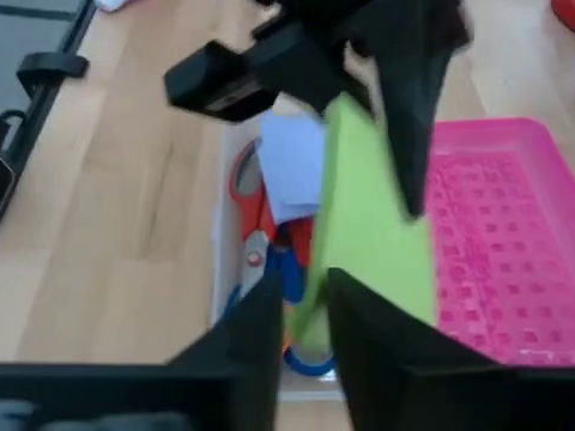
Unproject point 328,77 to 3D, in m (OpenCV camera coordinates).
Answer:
(0.016, -0.054, 0.154)

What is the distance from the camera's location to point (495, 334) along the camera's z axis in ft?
0.897

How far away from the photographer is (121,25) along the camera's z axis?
0.407 meters

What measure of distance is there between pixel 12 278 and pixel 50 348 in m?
0.060

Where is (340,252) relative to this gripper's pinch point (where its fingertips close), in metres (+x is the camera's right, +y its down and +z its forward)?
(0.012, -0.008, 0.009)

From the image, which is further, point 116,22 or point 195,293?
point 116,22

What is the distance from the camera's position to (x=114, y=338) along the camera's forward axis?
242 millimetres

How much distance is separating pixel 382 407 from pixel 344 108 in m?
0.102

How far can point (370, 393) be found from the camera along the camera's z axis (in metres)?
0.073

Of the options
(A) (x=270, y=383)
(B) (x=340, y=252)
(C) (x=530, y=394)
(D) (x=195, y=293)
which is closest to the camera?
(C) (x=530, y=394)

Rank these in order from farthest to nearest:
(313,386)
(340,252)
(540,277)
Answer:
(540,277), (313,386), (340,252)

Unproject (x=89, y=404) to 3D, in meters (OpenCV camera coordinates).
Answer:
(-0.018, 0.017, 0.034)

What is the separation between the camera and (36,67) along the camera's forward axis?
1.139 ft

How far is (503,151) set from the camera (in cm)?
35.6

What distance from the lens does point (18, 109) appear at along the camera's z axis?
0.330 metres

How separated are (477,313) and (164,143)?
0.278 m

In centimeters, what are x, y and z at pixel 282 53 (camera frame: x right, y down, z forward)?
(-0.2, -6.3, 15.1)

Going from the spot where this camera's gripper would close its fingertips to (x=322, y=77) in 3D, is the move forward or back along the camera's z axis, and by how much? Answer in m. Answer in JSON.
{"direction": "forward", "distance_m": 0.045}

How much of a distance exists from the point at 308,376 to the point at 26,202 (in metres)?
0.242

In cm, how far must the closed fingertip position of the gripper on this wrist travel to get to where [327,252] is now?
1.2

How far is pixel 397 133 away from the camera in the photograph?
14.5 cm

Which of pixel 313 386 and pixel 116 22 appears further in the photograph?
pixel 116 22

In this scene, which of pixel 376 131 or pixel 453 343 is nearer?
pixel 453 343

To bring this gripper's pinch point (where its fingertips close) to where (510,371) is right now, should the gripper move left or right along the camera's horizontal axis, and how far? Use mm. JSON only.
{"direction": "right", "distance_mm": 17}

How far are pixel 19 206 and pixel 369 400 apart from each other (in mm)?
304

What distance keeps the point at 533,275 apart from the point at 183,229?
264mm

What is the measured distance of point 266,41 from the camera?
0.160 m
